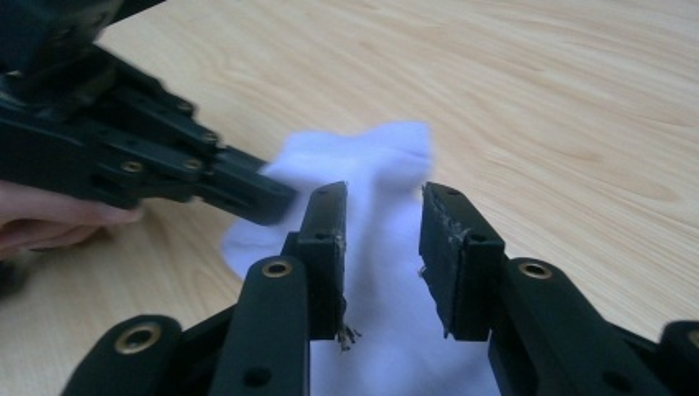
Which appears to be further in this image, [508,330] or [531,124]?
[531,124]

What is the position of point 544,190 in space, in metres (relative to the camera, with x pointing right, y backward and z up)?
(0.116, -0.210, 0.004)

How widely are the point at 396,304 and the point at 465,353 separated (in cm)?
3.5

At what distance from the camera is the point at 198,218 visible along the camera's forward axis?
0.744ft

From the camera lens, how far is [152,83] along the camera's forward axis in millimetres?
178

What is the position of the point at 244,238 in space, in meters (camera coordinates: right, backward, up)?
(-0.058, -0.200, -0.023)

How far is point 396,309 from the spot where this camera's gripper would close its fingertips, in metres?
0.069

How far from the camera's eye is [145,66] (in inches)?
13.69

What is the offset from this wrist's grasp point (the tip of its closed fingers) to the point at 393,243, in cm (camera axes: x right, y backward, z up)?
(1.3, -6.8, -1.6)

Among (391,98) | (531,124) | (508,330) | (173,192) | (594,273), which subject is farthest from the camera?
(391,98)

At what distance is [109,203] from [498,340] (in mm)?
155

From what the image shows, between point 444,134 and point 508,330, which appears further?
point 444,134

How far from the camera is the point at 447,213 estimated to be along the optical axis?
84 mm

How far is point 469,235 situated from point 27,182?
0.169 metres

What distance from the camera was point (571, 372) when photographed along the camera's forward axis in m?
0.047

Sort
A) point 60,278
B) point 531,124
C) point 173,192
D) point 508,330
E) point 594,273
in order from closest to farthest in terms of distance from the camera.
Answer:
point 508,330
point 173,192
point 594,273
point 60,278
point 531,124

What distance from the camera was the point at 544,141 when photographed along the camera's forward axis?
9.20 inches

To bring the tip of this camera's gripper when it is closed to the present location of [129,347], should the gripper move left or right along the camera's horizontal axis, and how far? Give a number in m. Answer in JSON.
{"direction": "left", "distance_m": 0.042}

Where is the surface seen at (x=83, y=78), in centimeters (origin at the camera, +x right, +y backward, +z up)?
(-11.3, -15.1, 5.1)

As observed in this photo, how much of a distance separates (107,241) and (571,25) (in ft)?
1.303

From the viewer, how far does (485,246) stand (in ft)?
0.235

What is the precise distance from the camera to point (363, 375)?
152 mm

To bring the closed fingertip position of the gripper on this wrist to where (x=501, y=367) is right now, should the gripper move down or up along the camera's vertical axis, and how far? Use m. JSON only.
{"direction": "down", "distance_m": 0.025}

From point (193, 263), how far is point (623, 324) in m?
0.221

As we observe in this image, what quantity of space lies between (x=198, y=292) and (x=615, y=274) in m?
0.216

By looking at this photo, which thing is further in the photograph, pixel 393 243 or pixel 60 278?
pixel 60 278

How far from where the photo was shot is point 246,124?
278 mm
